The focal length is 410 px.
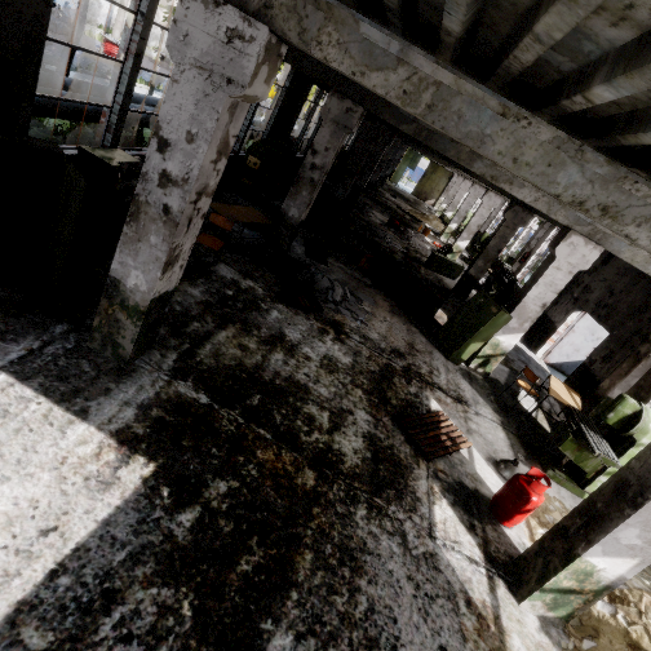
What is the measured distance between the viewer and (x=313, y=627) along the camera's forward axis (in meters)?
3.73

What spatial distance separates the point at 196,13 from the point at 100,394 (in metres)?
3.84

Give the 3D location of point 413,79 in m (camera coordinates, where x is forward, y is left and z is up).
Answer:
(3.28, -0.72, 2.02)

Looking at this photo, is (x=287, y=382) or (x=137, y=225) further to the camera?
(x=287, y=382)

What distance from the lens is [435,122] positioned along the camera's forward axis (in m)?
3.42

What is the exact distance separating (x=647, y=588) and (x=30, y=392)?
8.01 m

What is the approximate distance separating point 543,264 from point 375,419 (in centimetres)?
590

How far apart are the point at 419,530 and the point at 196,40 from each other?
227 inches

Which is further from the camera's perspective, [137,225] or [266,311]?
[266,311]

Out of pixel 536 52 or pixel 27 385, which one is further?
pixel 27 385

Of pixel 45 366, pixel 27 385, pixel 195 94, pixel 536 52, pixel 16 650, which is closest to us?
pixel 536 52

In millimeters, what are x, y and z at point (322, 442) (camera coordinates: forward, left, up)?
(5660, 42, -1560)

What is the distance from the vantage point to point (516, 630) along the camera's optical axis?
4.75 metres

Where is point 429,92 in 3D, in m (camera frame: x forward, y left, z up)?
(3.30, -0.85, 1.92)

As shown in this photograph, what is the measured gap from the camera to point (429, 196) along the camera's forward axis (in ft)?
141

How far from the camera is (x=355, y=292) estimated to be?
35.8ft

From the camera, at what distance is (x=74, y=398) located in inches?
171

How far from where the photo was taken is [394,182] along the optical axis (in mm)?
43942

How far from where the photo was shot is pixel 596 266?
13.9 metres

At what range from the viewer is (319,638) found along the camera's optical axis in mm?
3680

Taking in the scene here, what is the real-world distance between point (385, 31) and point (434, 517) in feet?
18.0

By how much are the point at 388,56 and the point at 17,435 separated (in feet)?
15.0

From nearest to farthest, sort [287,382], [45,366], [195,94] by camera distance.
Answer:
[195,94] → [45,366] → [287,382]
